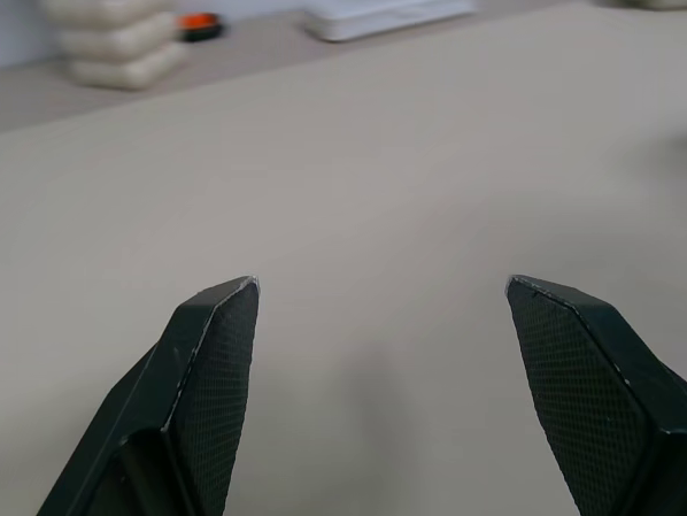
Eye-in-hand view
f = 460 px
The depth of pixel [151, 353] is seven centimetres.
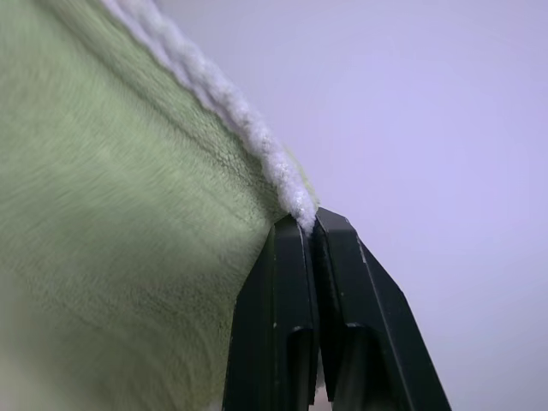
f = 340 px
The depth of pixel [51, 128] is nine centimetres.
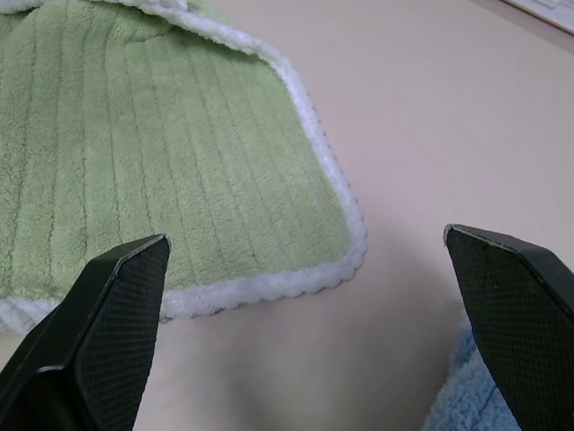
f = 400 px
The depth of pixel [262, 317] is fourteen centimetres.
